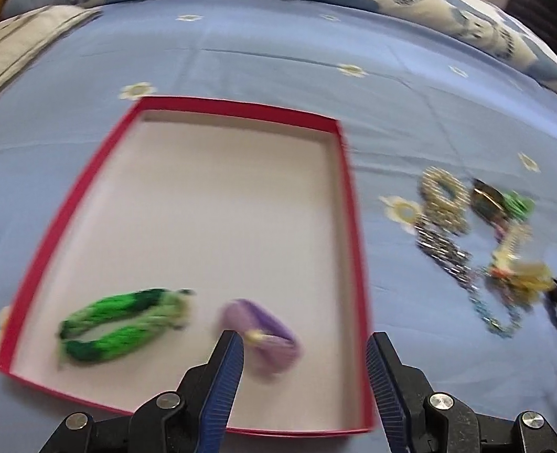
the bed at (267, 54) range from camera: 45.7 centimeters
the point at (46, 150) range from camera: 27.2 centimeters
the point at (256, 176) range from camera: 28.3 centimeters
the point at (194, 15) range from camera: 55.7 centimeters
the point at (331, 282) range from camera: 22.2 centimeters
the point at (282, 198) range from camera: 26.9 centimeters
